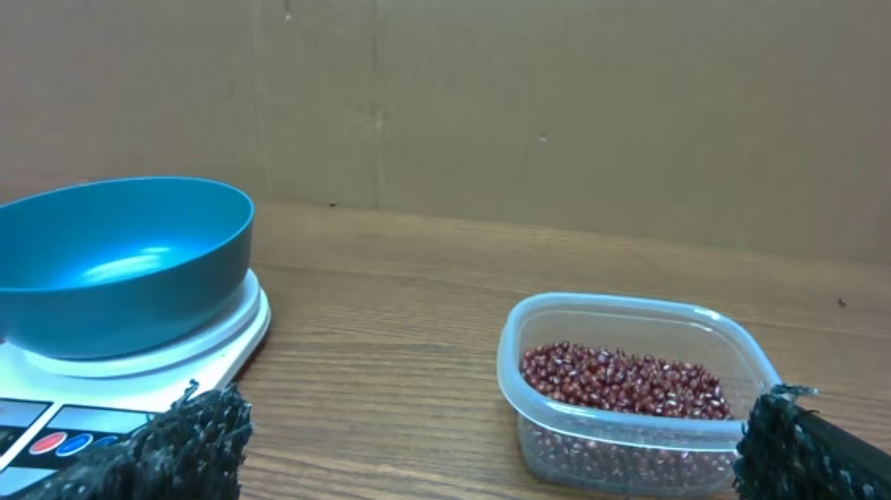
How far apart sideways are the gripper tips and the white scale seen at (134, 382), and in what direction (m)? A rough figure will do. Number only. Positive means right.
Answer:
-0.23
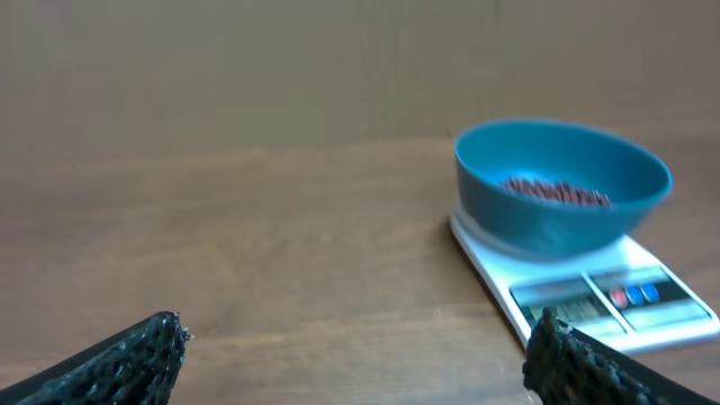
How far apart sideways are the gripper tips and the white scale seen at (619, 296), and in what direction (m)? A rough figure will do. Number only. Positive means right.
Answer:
0.21
